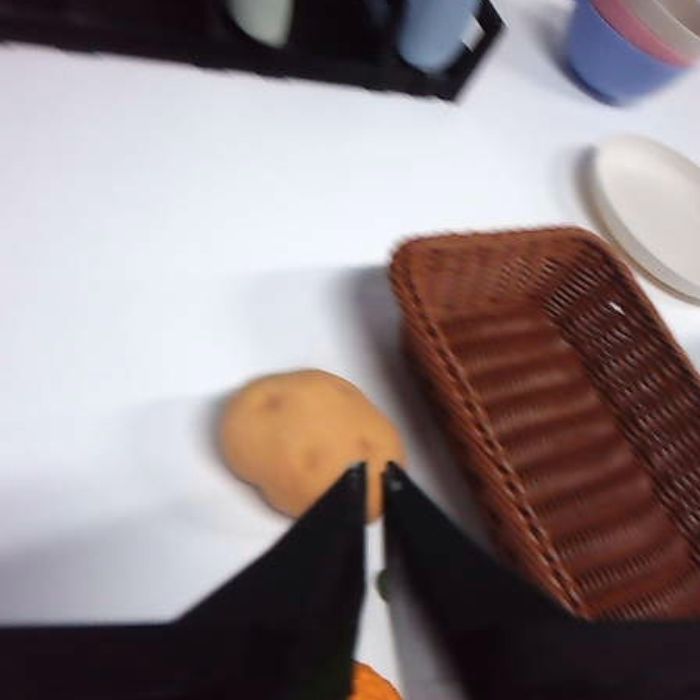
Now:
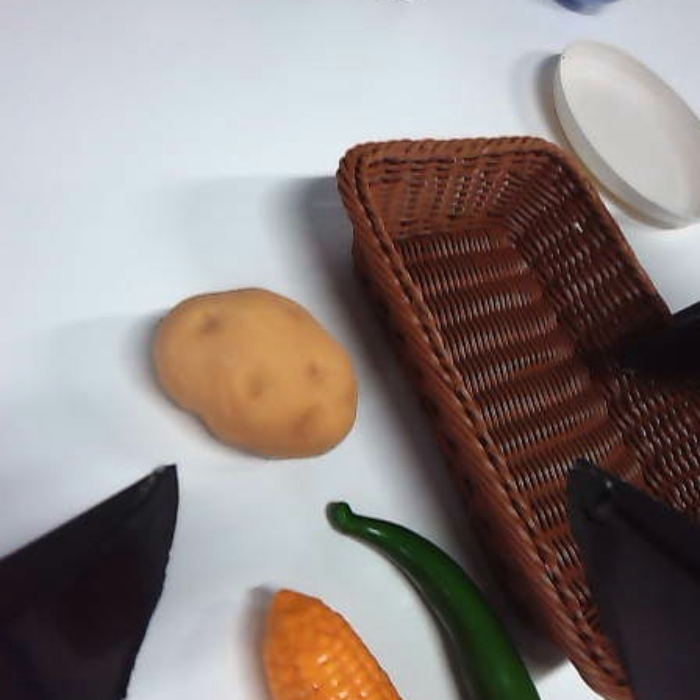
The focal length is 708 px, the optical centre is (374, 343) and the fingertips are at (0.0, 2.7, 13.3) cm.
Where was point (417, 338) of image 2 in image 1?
[461, 413]
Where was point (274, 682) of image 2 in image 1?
out of view
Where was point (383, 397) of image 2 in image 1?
[429, 470]
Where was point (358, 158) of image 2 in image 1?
[405, 249]
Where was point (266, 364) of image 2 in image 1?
[321, 438]
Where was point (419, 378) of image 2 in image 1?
[463, 452]
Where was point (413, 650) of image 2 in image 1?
out of view
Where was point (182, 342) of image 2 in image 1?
[245, 419]
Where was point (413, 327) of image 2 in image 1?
[456, 403]
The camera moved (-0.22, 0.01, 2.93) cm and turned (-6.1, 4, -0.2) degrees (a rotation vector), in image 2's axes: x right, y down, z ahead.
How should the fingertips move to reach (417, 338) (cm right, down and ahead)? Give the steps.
In image 1: (461, 413)
Lens distortion: small
Without the rotation = (461, 413) rotated by (6.1, -4, 0.2) degrees = (411, 337)
Parallax in x = 411 - 417 = -6 px, too small to triangulate
Depth by eye ~ 32.9 cm
Right of the camera = (x - centre x) * depth / focal length = (417 - 374) * 32.9 / 708 = 2.0 cm
Down from the camera = (y - centre y) * depth / focal length = (338 - 343) * 32.9 / 708 = -0.2 cm
From the fingertips = (right, down, depth) - fingertips = (2.0, -0.2, 32.9) - (0.0, 2.7, 13.3) = (2.0, -2.9, 19.6) cm
Between the fingers? no
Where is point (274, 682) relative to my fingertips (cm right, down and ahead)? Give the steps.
In image 1: out of view, so can't triangulate
Depth by eye ~ 26.5 cm
Right of the camera = (x - centre x) * depth / focal length = (274 - 374) * 26.5 / 708 = -3.7 cm
Down from the camera = (y - centre y) * depth / focal length = (682 - 343) * 26.5 / 708 = 12.7 cm
From the fingertips = (right, down, depth) - fingertips = (-3.7, 12.7, 26.5) - (0.0, 2.7, 13.3) = (-3.7, 10.0, 13.2) cm
Between the fingers? no
